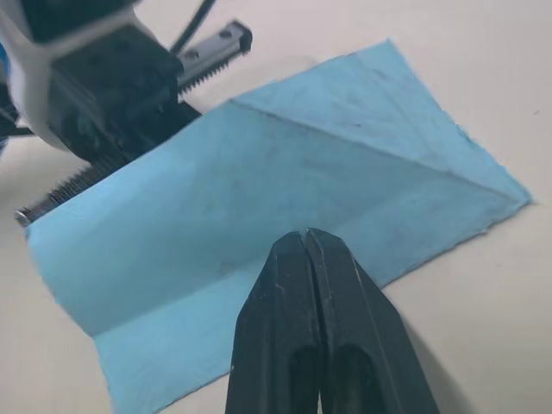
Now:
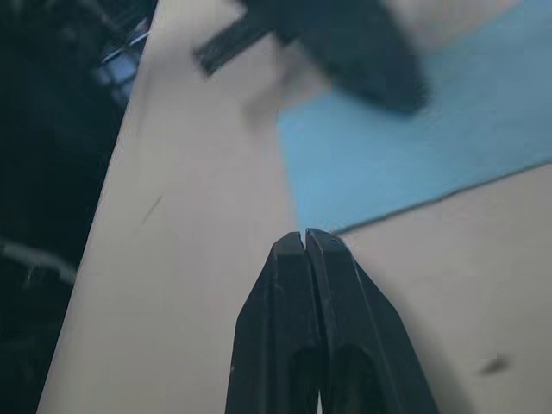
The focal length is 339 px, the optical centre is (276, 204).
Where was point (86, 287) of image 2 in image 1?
out of view
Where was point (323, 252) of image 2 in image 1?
on the gripper
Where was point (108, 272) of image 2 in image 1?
out of view
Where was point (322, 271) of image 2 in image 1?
on the gripper
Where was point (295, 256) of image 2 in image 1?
on the gripper
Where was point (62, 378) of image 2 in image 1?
out of view
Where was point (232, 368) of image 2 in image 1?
on the gripper
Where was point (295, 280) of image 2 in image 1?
on the gripper
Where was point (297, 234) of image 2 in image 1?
on the gripper
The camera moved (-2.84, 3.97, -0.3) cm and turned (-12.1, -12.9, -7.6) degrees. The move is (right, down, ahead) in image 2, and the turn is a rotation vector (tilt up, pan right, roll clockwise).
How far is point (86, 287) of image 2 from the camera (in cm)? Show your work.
In image 1: out of view, so can't triangulate
Depth by eye ≈ 16.8 cm
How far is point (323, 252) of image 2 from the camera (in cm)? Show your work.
In image 1: it moves with the camera, so can't triangulate
Depth by eye ≈ 7.7 cm
